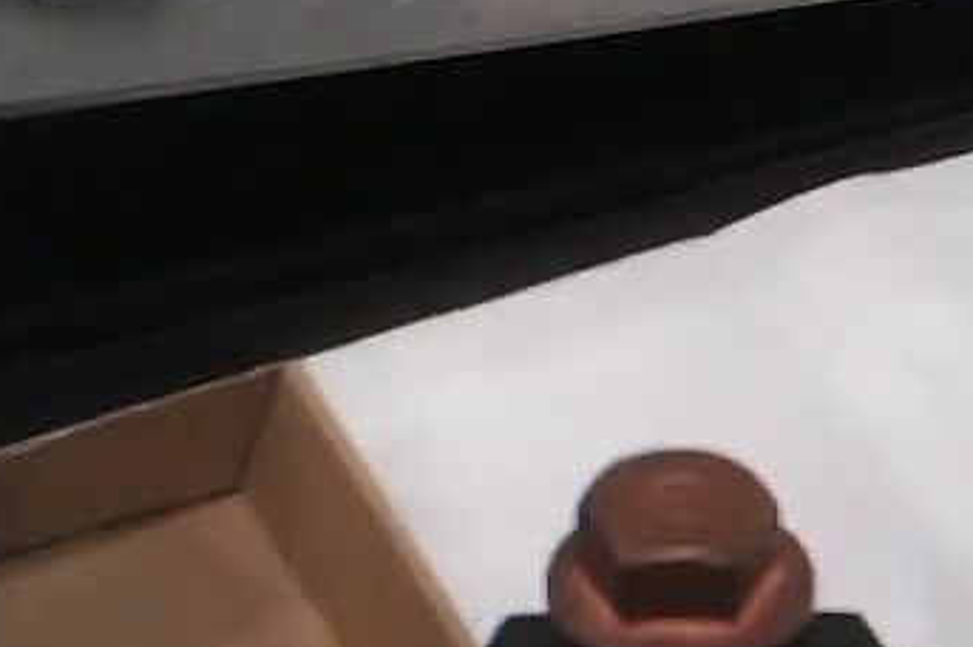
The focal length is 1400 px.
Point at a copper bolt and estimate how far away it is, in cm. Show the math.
Location: (679, 577)
Opposite edges: (581, 517), (799, 626)
Size in pixels = √((799 - 581)² + (626 - 517)²) = 244 px
Actual size ≈ 1.8 cm
Distance from the camera = focal length × actual size / size in pixels = 1400 × 1.8 / 244 = 10.3 cm
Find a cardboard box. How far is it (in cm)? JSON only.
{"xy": [174, 591], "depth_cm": 35.8}
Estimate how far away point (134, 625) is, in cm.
34.7
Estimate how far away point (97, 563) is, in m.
0.356
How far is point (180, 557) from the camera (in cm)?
36.5
